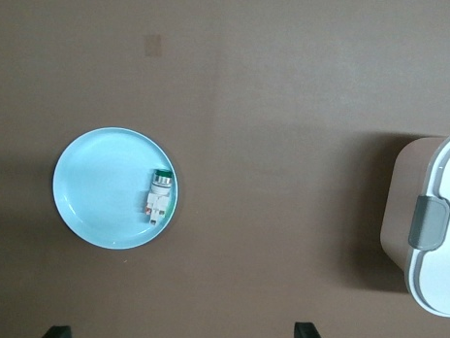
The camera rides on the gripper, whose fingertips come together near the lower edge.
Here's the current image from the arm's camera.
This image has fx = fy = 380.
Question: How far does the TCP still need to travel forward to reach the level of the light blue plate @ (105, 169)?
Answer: approximately 409 mm

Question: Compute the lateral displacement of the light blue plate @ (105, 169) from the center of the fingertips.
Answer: 147 mm left

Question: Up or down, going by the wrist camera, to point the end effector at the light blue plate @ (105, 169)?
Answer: up

